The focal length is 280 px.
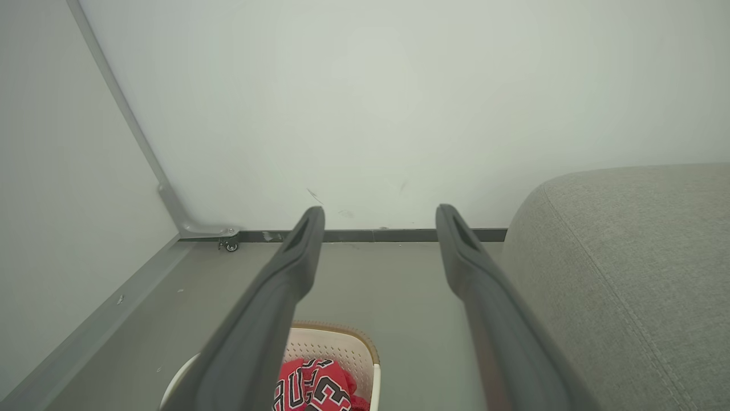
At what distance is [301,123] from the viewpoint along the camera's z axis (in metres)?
0.70

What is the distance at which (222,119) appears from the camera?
28.98 inches

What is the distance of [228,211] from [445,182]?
0.69 metres

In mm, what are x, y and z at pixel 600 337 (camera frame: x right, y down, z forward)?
(215, 103, 250)

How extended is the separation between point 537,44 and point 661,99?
281 millimetres

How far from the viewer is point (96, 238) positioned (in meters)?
0.69

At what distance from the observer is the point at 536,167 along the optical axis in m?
0.66

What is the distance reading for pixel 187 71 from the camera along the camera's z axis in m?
0.68

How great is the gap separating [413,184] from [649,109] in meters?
0.51

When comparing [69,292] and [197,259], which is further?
[197,259]

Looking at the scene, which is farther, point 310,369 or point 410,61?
point 410,61

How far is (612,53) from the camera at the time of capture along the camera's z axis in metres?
0.51

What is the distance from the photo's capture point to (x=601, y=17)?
479 millimetres

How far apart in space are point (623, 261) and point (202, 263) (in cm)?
102.8

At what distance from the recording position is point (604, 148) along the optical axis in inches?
23.76

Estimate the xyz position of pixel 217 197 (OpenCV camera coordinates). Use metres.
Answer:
(-0.484, -0.093, 0.889)

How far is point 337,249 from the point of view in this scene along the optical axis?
88.1 centimetres

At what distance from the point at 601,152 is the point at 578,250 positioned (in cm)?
46.4

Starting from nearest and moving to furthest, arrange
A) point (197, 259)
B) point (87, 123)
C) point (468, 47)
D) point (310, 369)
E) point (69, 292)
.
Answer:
point (310, 369) < point (468, 47) < point (69, 292) < point (87, 123) < point (197, 259)

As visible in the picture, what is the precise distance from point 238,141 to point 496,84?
65.5cm

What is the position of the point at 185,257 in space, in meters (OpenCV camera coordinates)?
(-0.628, 0.107, 0.947)

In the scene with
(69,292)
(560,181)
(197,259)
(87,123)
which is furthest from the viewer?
(197,259)

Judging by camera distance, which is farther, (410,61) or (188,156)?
(188,156)
